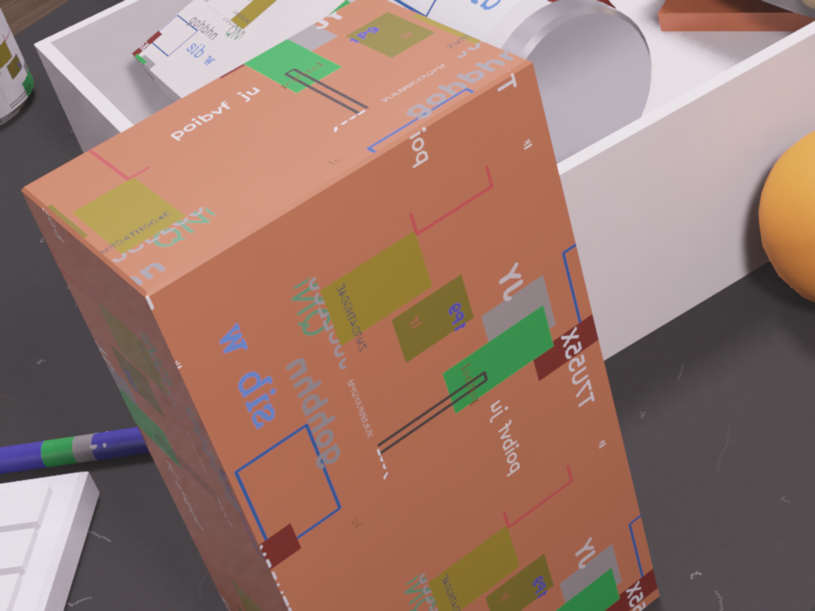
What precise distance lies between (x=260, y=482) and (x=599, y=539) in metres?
0.11

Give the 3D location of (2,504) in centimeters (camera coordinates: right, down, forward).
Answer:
(-13.2, 6.5, 50.6)

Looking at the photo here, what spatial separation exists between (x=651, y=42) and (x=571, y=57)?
0.364 ft

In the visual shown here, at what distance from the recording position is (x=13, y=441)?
55.9 centimetres

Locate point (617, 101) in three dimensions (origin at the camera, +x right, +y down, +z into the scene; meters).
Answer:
(0.078, -0.076, 0.578)

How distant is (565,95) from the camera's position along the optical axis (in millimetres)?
565

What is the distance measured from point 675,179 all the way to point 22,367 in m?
0.26

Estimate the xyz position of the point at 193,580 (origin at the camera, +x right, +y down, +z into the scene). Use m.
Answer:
(-0.066, 0.085, 0.480)

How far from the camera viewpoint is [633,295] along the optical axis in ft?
1.66

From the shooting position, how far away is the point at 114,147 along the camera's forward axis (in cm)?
34.3

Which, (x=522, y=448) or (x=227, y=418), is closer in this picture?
(x=227, y=418)

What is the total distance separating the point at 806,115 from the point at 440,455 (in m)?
0.22

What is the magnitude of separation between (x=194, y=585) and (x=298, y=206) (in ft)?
0.68

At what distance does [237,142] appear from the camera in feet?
1.08

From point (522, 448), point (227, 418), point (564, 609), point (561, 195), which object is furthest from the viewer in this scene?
point (564, 609)

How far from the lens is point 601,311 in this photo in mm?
501

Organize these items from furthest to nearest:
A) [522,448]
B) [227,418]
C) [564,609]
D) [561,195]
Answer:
[564,609] → [522,448] → [561,195] → [227,418]

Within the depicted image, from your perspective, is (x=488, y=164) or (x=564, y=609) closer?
(x=488, y=164)

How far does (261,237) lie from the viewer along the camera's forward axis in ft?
1.00

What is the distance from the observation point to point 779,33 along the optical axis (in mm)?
638

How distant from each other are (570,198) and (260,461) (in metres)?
0.18

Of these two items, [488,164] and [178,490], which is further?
[178,490]

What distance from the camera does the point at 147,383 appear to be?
1.116 ft
